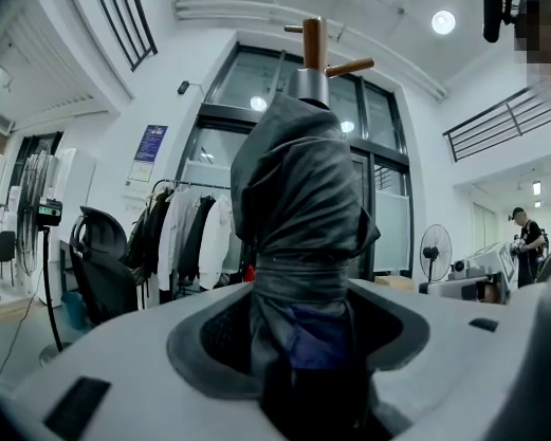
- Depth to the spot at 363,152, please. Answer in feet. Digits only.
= 6.6
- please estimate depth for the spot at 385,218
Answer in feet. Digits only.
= 6.7
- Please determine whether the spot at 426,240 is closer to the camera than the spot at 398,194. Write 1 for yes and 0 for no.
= 1
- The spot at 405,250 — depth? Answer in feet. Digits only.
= 6.8
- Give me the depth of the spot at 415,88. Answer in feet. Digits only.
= 6.8
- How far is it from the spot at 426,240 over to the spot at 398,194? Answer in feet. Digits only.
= 3.1
